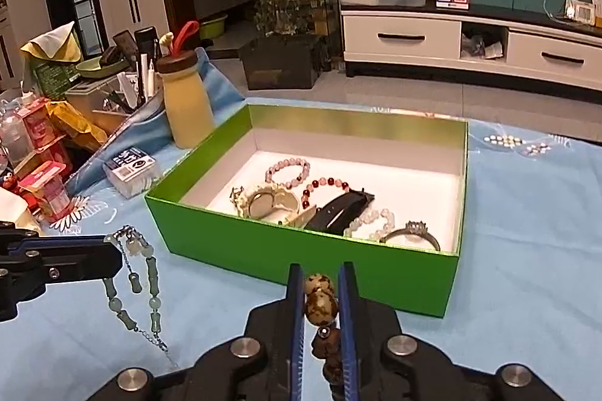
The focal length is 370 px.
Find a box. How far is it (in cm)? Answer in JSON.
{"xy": [405, 158], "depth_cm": 43.2}
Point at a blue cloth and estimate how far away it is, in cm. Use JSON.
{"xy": [563, 286], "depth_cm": 27.3}
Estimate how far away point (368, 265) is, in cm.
26.0
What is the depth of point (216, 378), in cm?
6.8
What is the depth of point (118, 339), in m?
0.266
